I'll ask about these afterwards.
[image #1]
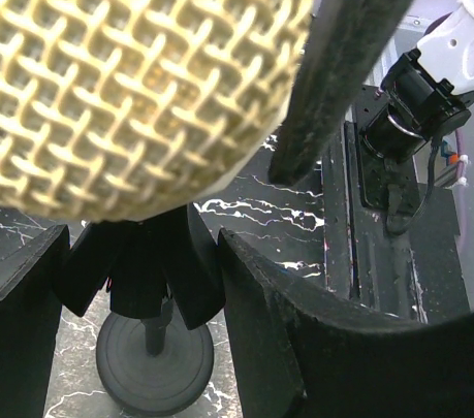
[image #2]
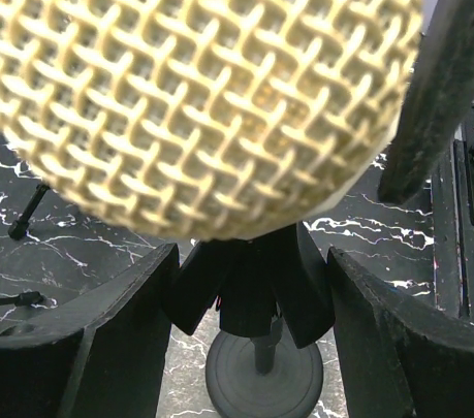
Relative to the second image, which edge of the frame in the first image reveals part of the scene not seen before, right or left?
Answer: Right.
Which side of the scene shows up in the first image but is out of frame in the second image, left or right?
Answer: Right.
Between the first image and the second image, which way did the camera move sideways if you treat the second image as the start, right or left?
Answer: Right.
